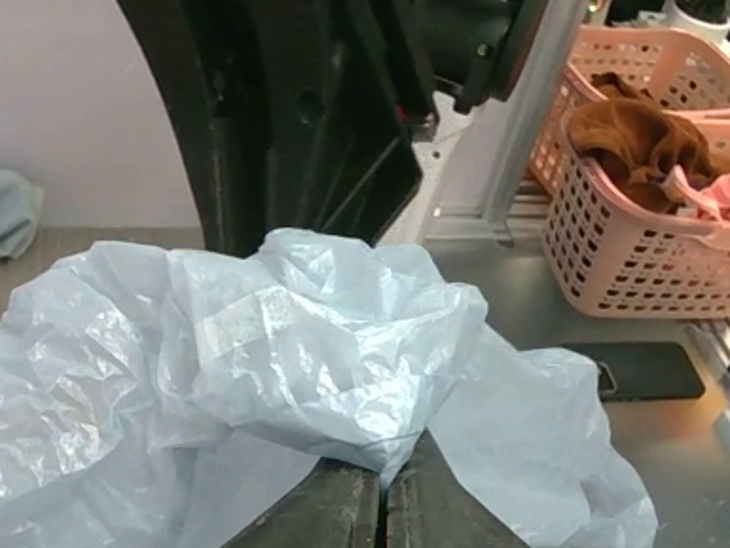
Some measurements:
Query: What is the depth value of the spot at (577, 141)? Answer in centimeters.
Result: roughly 84.0 centimetres
Query: Determine the distance from the spot at (35, 141) to the spot at (577, 141). Answer in centimeters.
Result: roughly 55.3 centimetres
Query: What's the z-distance of the spot at (605, 165) from the camera? Answer in centimeters.
Result: roughly 83.6 centimetres
Query: The spot at (547, 247) closer than the spot at (243, 239)?
Result: no
Query: How much distance separates the camera from the spot at (584, 334)? Answer in centimeters.
Result: roughly 91.0 centimetres
Query: Measure the straight-line distance from the spot at (584, 334) to the spot at (338, 131). Answer in centimeters.
Result: roughly 72.4 centimetres
Query: For the log: distance between the spot at (243, 239) and the spot at (547, 247)? Answer in centimeters.
Result: roughly 76.8 centimetres
Query: What depth would a depth sensor at the camera report for the spot at (338, 131)? Answer in centimeters.
Result: roughly 24.2 centimetres
